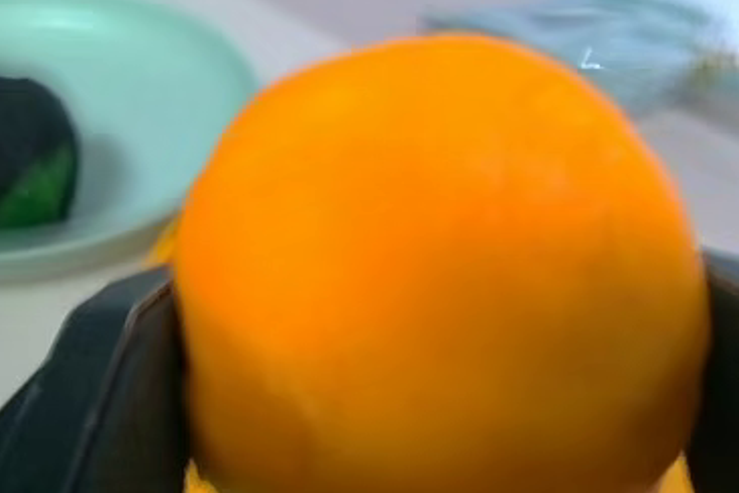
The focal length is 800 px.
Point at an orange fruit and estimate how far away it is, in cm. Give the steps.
Location: (439, 279)
Edges: (189, 352), (705, 298)
Size in the image = sqrt((705 - 189)^2 + (352 - 298)^2) = 519 px
True size ≈ 5.2 cm
Depth = focal length * true size / size in the image = 800 * 5.2 / 519 = 8.0 cm
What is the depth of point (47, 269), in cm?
27.4
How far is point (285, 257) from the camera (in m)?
0.08
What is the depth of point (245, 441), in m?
0.08
